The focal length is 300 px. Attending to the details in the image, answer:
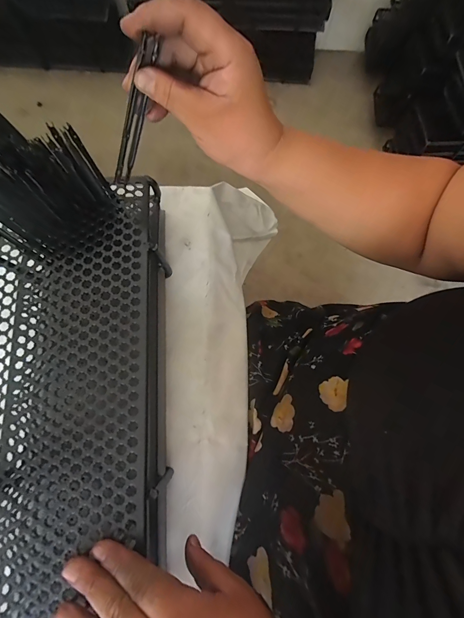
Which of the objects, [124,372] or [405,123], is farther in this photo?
[405,123]

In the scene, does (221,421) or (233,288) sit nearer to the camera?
(221,421)

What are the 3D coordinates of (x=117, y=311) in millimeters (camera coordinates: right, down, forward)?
(-104, 2, 276)

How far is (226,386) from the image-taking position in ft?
1.156

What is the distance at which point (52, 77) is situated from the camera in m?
1.051

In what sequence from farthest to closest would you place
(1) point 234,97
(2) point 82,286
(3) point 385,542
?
(2) point 82,286, (1) point 234,97, (3) point 385,542

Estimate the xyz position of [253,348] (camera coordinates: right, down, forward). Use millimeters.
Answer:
(27, 50, 389)

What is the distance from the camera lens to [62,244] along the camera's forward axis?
292 mm

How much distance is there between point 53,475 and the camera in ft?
0.796

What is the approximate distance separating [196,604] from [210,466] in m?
0.118

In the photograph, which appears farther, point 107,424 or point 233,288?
point 233,288

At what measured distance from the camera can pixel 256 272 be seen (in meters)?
0.923

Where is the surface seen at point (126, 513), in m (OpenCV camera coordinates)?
(-0.081, 0.158, 0.236)

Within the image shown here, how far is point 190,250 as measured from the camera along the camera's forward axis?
0.374m

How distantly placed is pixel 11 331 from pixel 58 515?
0.511 ft

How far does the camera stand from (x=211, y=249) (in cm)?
38.0

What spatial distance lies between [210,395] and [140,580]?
0.162 m

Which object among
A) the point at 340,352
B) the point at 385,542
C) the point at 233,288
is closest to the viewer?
the point at 385,542

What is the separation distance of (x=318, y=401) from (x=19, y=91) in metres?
1.395

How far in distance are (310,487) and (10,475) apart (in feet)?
0.815

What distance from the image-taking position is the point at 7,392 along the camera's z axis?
0.844 feet

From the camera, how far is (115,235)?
0.294 metres

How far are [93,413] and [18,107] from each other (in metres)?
1.275
